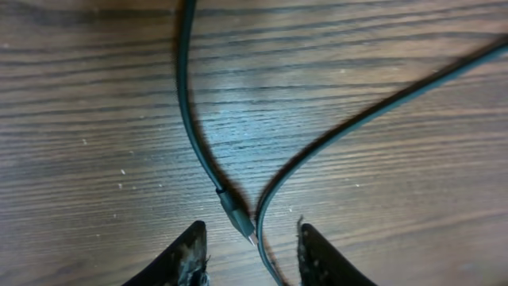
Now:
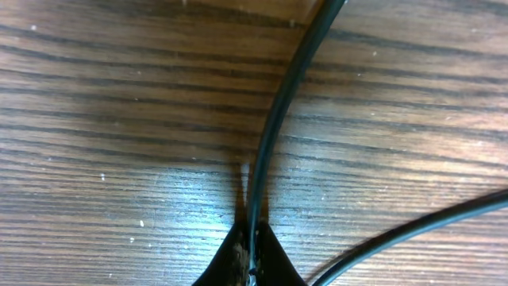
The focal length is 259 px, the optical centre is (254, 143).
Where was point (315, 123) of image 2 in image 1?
[216, 77]
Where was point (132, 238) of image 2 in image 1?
[120, 184]
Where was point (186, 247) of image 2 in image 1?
[160, 185]
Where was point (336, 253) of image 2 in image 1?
[274, 173]
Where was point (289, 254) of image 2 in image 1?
[238, 179]
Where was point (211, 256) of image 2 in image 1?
[181, 189]
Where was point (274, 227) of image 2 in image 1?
[218, 160]
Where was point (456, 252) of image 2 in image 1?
[366, 158]
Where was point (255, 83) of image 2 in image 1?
[164, 56]
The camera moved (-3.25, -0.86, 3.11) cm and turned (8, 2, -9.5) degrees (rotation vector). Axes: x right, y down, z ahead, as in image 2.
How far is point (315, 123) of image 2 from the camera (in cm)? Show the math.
In image 1: (216, 77)
Lens distortion: small
Corrected for the turn = (216, 77) rotated by (-8, -2, 9.5) degrees = (216, 108)
Shift in x = 216 - 315 = -99 px
Pixels from centre = 216 - 254 = -38 px
Depth = (focal length × move right - pixels from centre × move ahead) / shift = (259 × (-3.25) - (-38) × 3.11) / (-99) = (-841.75 - (-118.18)) / (-99) = -723.57 / (-99) = 7.3 cm
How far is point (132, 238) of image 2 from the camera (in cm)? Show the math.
In image 1: (120, 184)
Lens distortion: small
Corrected for the turn = (120, 184) rotated by (-8, -2, 9.5) degrees = (96, 198)
Shift in y = 198 - 238 = -40 px
Pixels from centre = 198 - 143 = 55 px
Depth = (focal length × move down - pixels from centre × move ahead) / shift = (259 × (-0.86) - 55 × 3.11) / (-40) = (-222.74 - 171.05) / (-40) = -393.79 / (-40) = 9.8 cm
